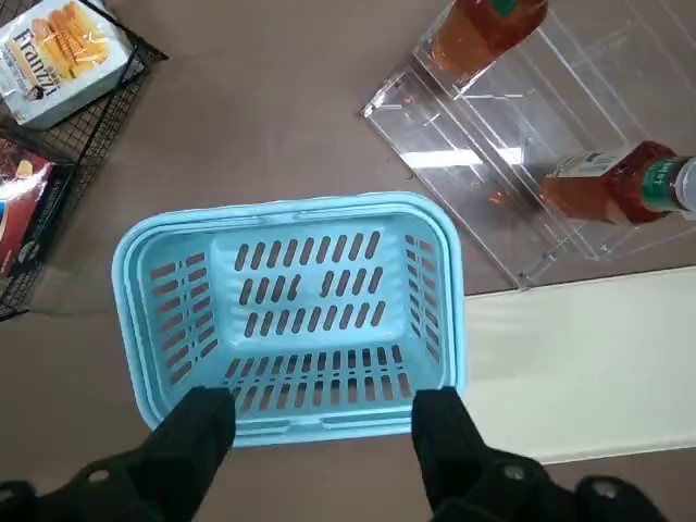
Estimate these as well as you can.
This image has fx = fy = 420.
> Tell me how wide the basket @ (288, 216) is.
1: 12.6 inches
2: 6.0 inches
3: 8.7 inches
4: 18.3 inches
1
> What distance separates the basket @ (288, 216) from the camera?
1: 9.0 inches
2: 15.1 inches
2
